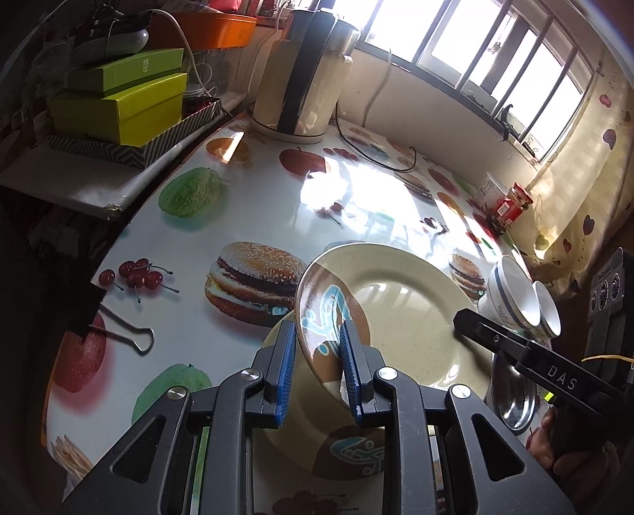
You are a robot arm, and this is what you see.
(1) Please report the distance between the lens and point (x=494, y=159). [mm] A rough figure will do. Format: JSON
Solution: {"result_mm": 546}
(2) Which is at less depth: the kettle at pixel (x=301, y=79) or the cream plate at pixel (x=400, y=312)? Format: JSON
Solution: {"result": "cream plate"}
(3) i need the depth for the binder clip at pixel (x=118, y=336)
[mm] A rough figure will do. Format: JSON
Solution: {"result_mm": 143}
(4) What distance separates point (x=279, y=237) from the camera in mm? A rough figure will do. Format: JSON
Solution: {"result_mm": 251}
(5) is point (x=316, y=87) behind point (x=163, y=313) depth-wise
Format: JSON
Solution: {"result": true}
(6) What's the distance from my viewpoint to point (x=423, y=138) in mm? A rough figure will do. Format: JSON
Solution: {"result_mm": 559}
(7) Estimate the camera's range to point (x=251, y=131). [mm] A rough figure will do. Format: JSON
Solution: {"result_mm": 368}
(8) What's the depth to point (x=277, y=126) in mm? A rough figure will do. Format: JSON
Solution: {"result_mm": 354}
